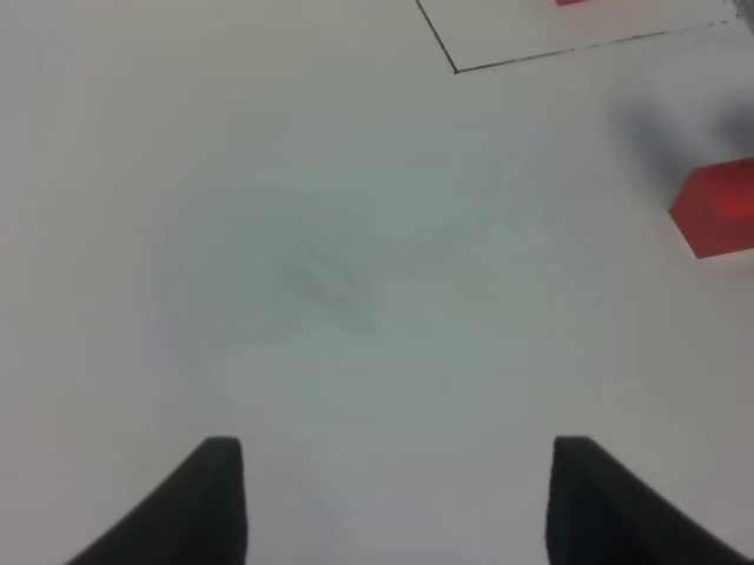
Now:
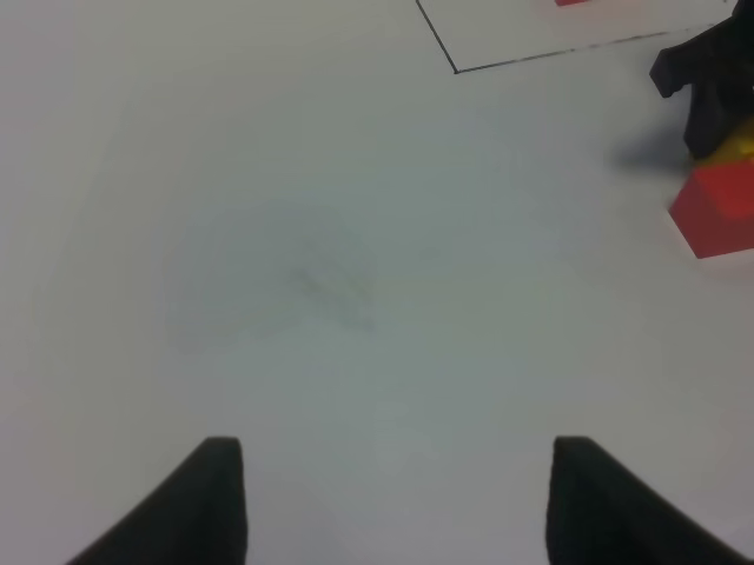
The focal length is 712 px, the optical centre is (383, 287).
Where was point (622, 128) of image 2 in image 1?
[622, 129]
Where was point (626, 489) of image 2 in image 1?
on the gripper
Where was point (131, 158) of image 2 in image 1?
[130, 156]
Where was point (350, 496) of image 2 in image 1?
[350, 495]
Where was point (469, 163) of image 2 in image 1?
[469, 162]
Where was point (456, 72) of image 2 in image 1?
[456, 71]
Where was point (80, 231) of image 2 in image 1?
[79, 229]
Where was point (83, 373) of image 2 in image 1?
[82, 372]
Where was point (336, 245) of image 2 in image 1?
[336, 244]
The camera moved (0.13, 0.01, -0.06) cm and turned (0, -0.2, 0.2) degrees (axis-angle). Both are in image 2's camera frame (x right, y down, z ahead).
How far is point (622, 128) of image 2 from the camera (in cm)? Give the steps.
Same point in image 1: (622, 129)
Lens distortion: small
With the camera's turn undone = (622, 129) rotated by (0, 0.2, -0.2) degrees = (624, 128)
Disparity in x = 624 - 622 = 2 px, too small to triangulate
Depth ≈ 50.6 cm
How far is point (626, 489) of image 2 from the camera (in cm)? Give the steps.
Same point in image 1: it moves with the camera, so can't triangulate
Depth ≈ 10.0 cm
